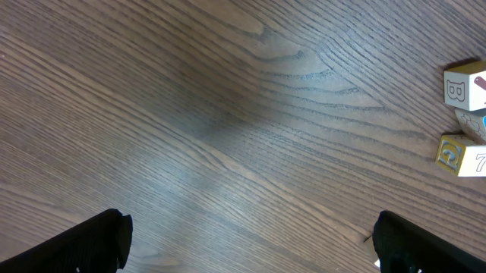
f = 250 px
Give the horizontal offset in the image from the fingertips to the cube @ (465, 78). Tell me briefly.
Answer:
17.5 cm to the right or so.
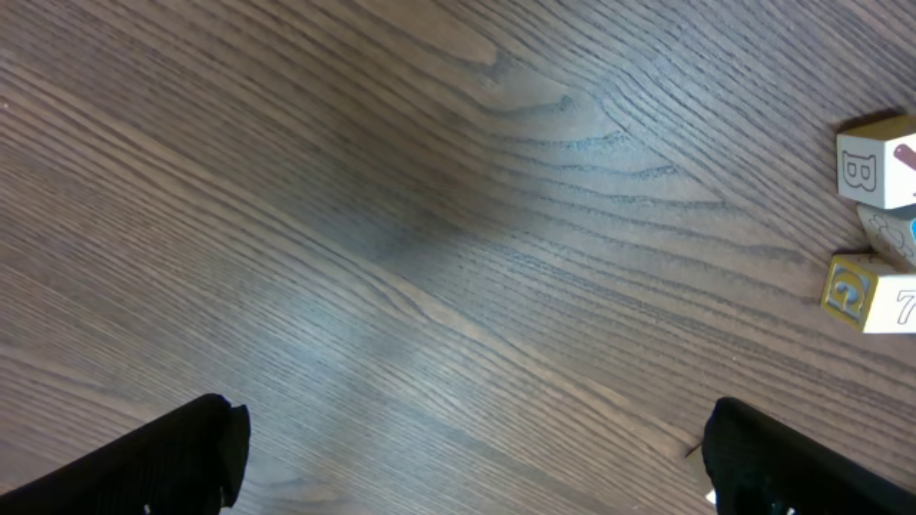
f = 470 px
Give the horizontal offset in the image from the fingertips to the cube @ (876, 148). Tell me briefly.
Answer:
17.5 cm to the right or so.
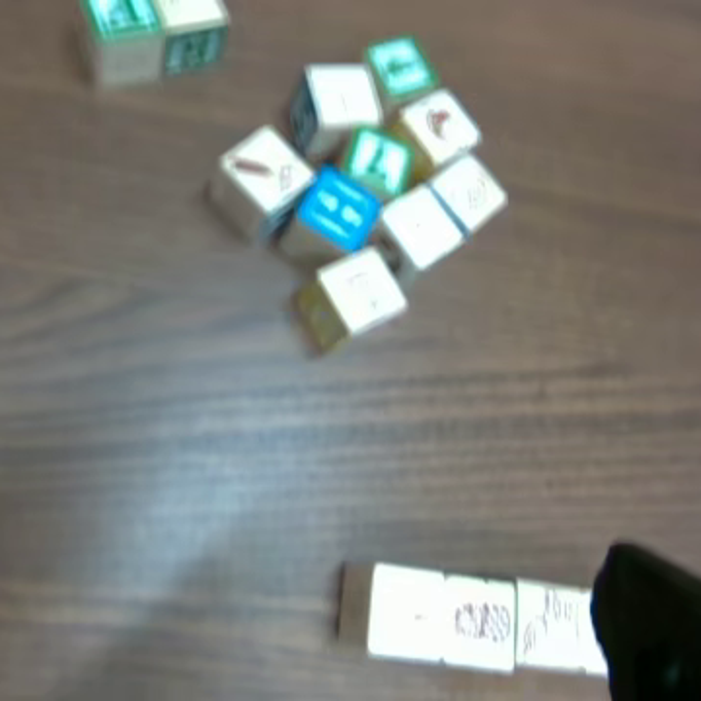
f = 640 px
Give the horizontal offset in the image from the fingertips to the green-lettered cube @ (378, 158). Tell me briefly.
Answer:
5.3 cm to the right or so.
